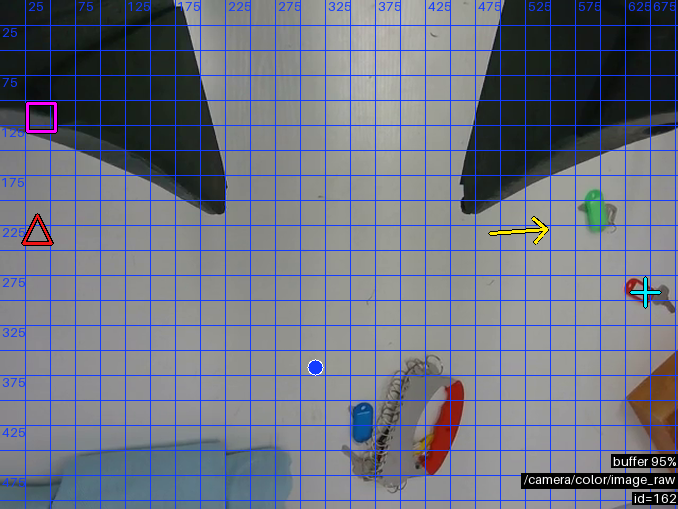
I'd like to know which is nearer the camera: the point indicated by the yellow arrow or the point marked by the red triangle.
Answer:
The point marked by the red triangle.
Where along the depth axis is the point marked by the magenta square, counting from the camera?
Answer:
Looks like 6.5 centimetres.
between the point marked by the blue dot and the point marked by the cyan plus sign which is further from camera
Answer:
The point marked by the cyan plus sign is more distant.
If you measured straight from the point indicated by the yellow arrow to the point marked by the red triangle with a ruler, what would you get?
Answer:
46.7 centimetres or so.
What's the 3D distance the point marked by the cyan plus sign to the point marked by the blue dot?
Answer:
About 41.7 centimetres.
